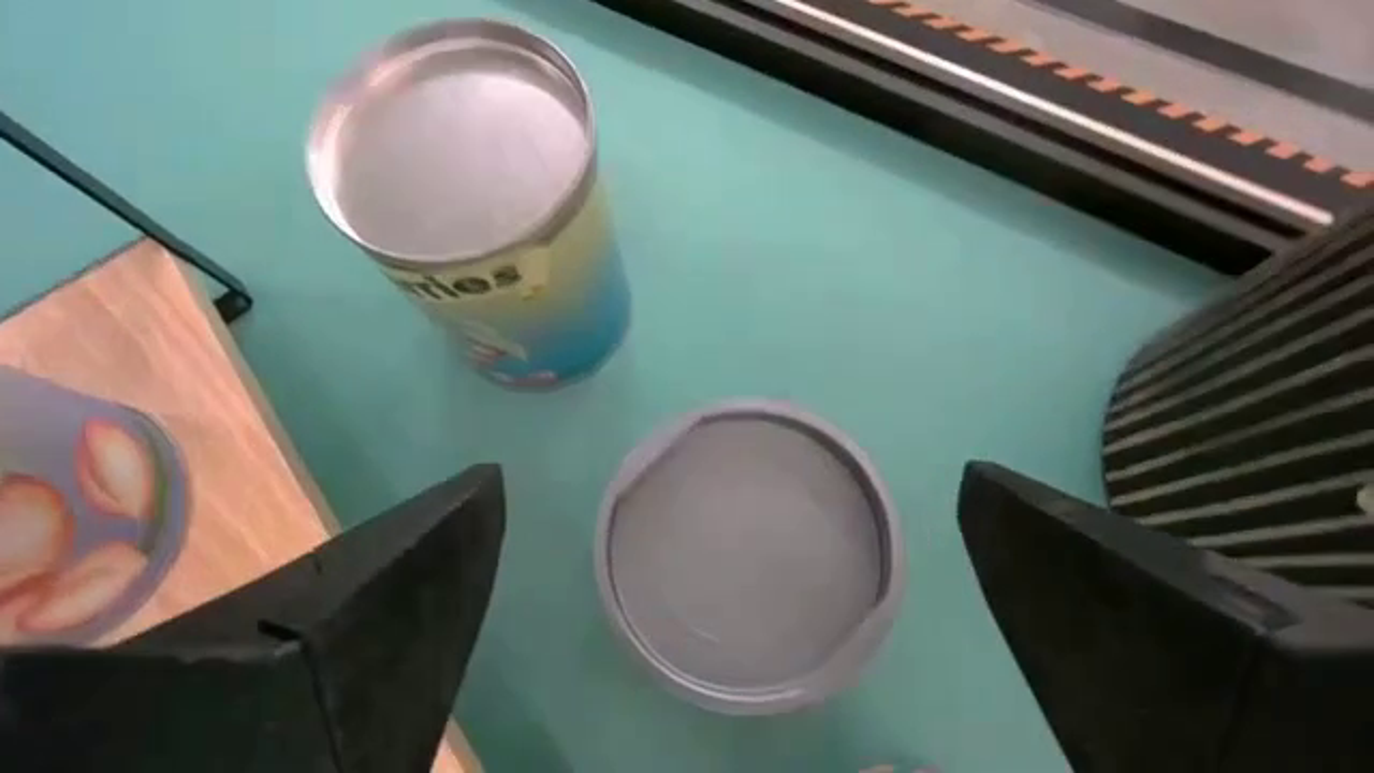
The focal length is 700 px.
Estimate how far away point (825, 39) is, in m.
0.28
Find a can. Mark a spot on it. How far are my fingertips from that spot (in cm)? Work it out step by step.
Where the fingertips would meet: pixel (752, 502), depth ≈ 10.9 cm
Can: pixel (451, 153), depth ≈ 16.8 cm
Forward = object depth − fingertip depth = 16.8 − 10.9 = 5.9 cm
Right of the fingertips ≈ -6.7 cm
Down from the fingertips ≈ -7.4 cm
Distance = √(forward² + right² + down²) = √(5.9² + (-6.7)² + (-7.4)²) = 11.6 cm
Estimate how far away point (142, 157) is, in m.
0.28
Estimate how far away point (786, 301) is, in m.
0.26
